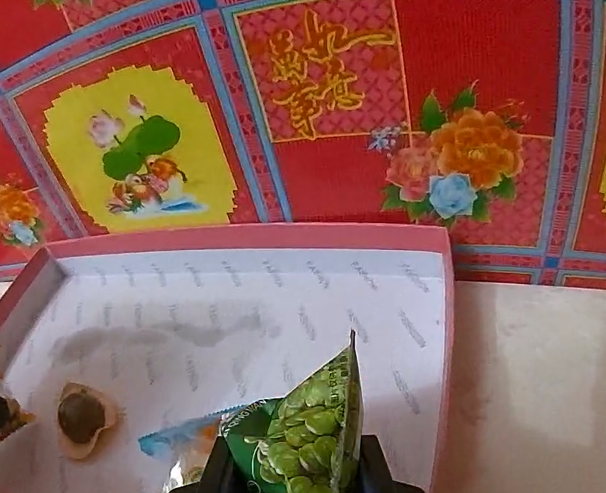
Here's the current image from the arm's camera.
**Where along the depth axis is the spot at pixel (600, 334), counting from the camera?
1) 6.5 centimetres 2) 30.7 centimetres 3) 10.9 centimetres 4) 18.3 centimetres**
4)

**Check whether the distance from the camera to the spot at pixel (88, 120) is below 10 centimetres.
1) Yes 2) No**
2)

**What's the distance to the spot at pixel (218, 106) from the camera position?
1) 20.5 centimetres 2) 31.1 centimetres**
1)

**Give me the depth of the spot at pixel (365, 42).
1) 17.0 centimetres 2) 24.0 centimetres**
1)

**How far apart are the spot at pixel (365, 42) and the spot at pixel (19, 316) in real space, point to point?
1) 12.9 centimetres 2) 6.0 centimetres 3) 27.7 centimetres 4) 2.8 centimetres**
3)

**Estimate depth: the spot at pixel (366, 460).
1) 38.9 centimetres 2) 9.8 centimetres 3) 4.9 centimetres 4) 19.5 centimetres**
2)

